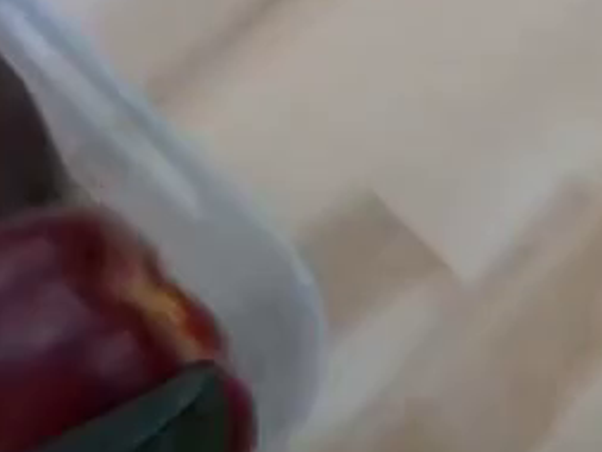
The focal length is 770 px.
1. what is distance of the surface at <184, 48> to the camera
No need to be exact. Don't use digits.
twenty-three centimetres
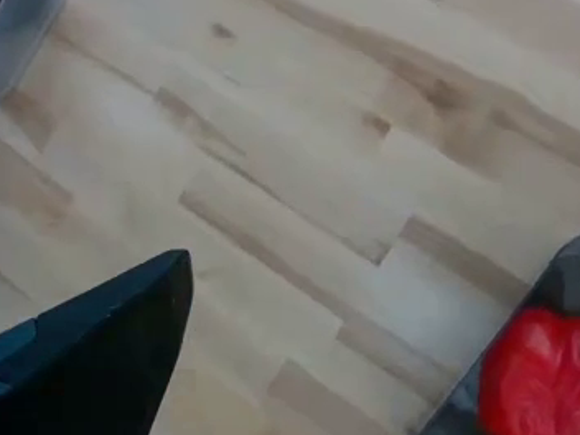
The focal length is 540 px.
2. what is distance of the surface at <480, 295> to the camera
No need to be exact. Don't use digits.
thirty-four centimetres
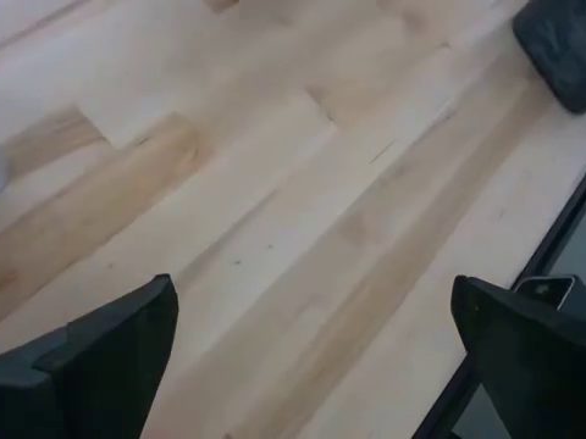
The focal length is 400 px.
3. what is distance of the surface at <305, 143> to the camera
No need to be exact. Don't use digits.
thirty centimetres
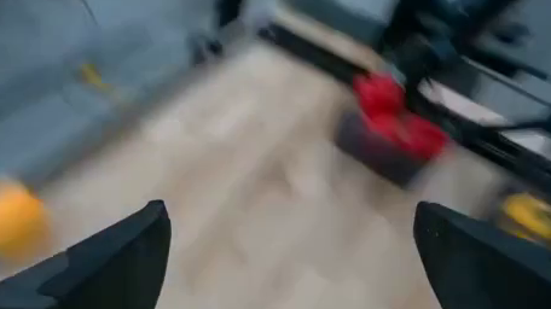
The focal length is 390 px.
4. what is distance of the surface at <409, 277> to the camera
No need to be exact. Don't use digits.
fifty-eight centimetres
